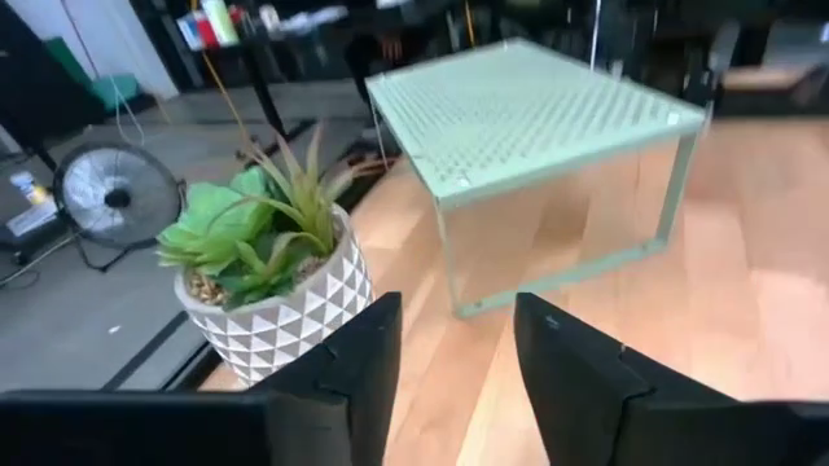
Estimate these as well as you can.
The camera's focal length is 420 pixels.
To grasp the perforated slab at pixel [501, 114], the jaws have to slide right.
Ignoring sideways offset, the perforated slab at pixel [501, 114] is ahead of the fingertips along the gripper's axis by 306 millimetres.
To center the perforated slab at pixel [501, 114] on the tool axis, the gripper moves 66 millimetres right and 31 millimetres up.
